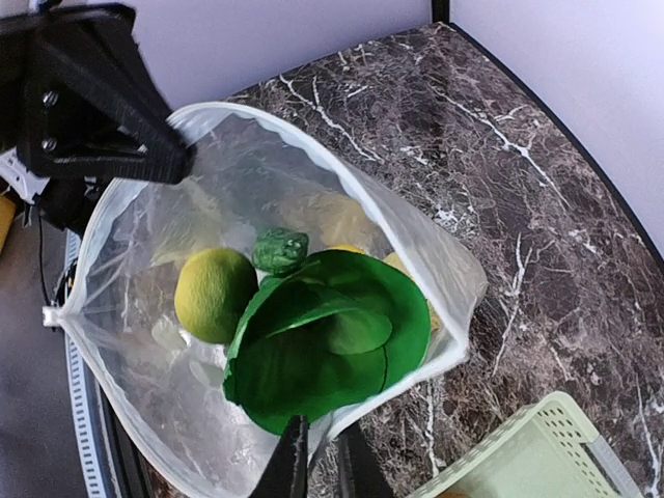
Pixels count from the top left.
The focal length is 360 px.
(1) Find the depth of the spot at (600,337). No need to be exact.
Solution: 31 cm.
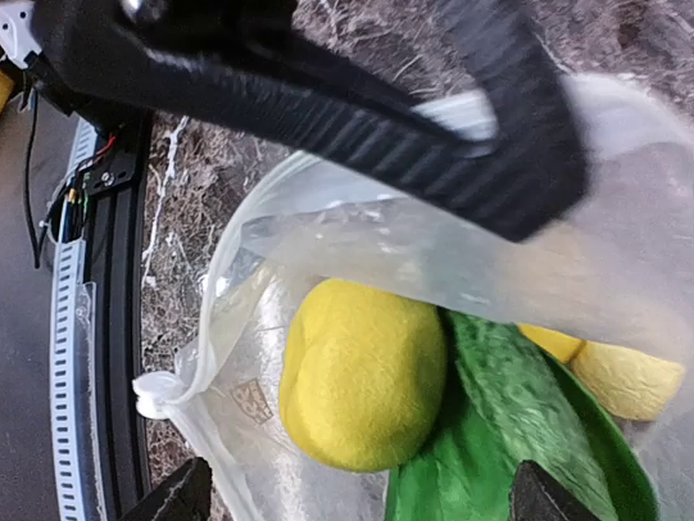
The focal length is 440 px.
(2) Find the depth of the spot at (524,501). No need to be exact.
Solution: 8 cm.
